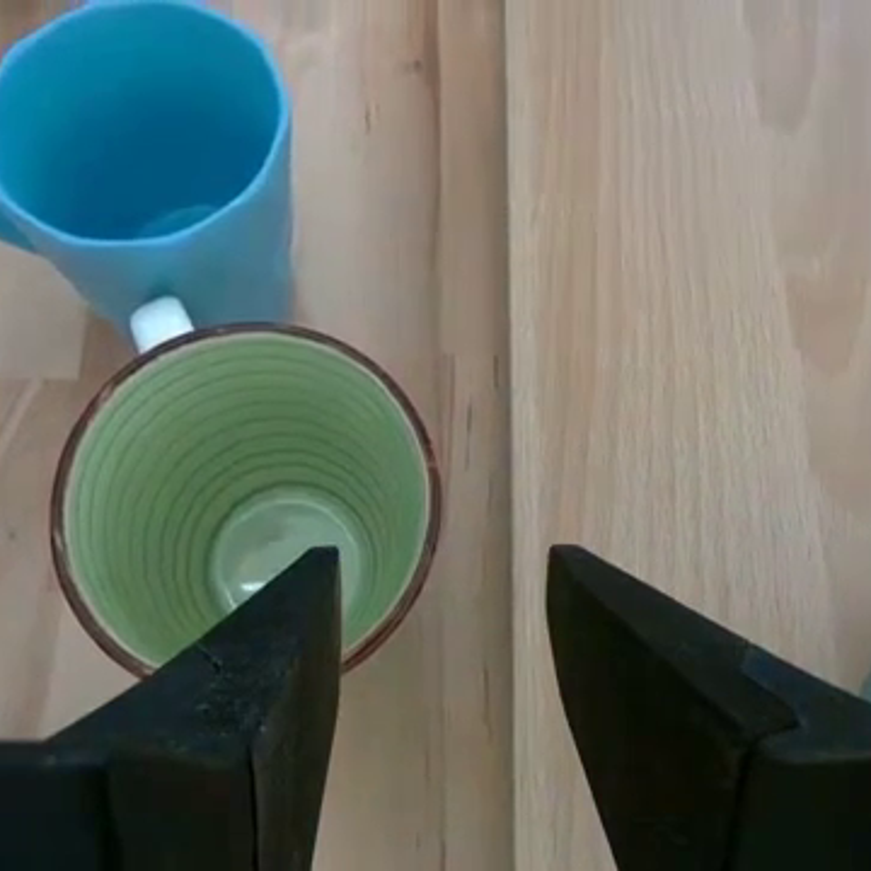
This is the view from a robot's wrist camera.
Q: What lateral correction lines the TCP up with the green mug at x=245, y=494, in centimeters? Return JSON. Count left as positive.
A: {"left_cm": 5.5}
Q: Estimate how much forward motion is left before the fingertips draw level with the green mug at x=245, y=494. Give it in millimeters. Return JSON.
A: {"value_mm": 138}
